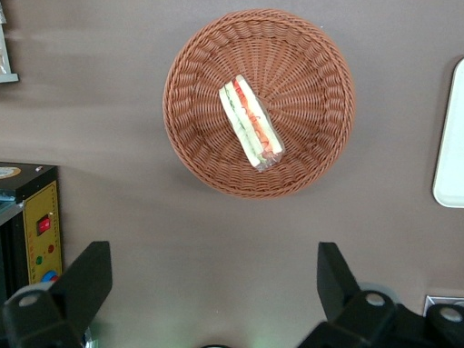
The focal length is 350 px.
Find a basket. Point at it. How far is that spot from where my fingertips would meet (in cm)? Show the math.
Where the fingertips would meet: pixel (216, 247), depth ≈ 16.3 cm
Basket: pixel (313, 65), depth ≈ 55.9 cm
Ahead = object depth - fingertip depth = 55.9 - 16.3 = 39.6 cm
Right of the fingertips ≈ 12.4 cm
Down from the fingertips ≈ -16.2 cm
Distance = √(ahead² + right² + down²) = √(39.6² + 12.4² + (-16.2)²) = 44.5 cm
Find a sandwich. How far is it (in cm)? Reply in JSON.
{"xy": [251, 122], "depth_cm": 50.5}
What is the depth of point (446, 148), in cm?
60.0
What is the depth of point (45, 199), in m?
0.590
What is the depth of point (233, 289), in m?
0.676
